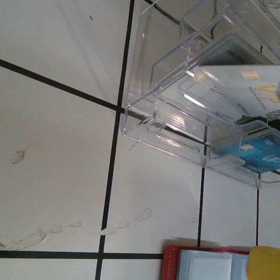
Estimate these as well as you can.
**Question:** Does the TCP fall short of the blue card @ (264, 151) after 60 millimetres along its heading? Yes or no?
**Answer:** yes

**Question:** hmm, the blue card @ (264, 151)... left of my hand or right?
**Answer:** right

